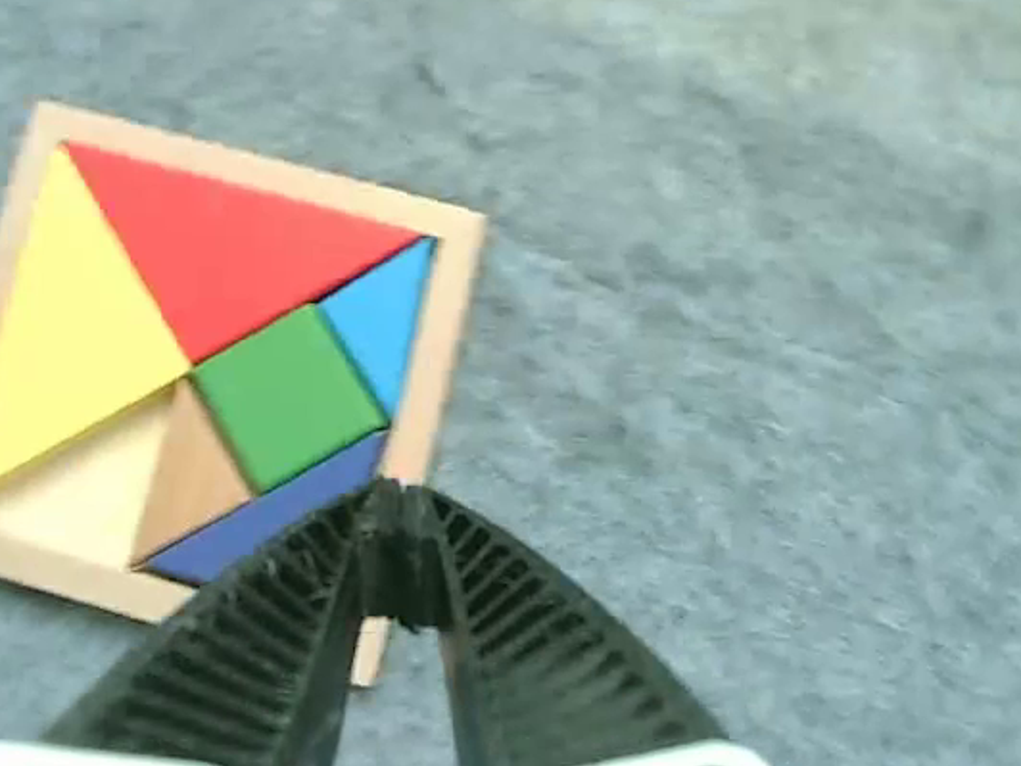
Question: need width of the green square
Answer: 3.5 cm

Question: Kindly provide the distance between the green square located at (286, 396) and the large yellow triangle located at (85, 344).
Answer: 5.1 cm

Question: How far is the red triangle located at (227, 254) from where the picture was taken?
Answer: 21.6 cm

